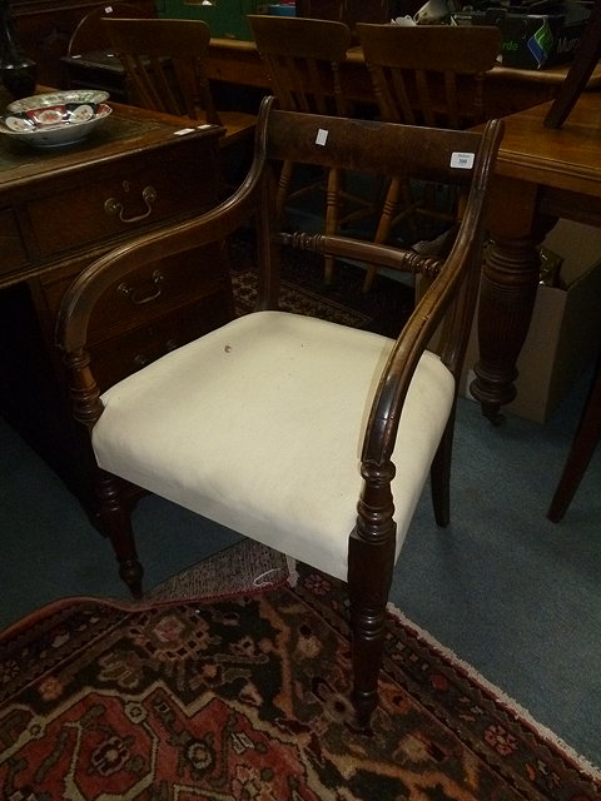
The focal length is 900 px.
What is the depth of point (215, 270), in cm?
185.3
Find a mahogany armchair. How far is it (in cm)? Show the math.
Pixel: (297, 378)
Edges: (137, 593), (382, 123)
Span in the image = √((382 - 137)² + (593 - 123)²) = 530 px
Actual span ≈ 83.6 cm
Distance = focal length · actual span / span in the image = 900 · 83.6 / 530 = 142.0 cm
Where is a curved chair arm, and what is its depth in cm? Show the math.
Pixel: (435, 308)
Edges: (369, 461), (502, 125)
Span in the image = √((502 - 369)² + (461 - 125)²) = 361 px
Actual span ≈ 50.1 cm
Distance = focal length · actual span / span in the image = 900 · 50.1 / 361 = 124.9 cm
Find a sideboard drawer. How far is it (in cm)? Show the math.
Pixel: (120, 204)
Edges: (33, 229), (208, 177)
Span in the image = √((208 - 33)² + (229 - 177)²) = 183 px
Actual span ≈ 32.8 cm
Distance = focal length · actual span / span in the image = 900 · 32.8 / 183 = 161.3 cm
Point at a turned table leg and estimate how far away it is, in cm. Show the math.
Pixel: (507, 290)
Edges: (492, 421), (522, 183)
Span in the image = √((522 - 492)² + (421 - 183)²) = 240 px
Actual span ≈ 47.4 cm
Distance = focal length · actual span / span in the image = 900 · 47.4 / 240 = 177.8 cm
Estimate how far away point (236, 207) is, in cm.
159.8
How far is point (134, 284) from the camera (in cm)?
170.0
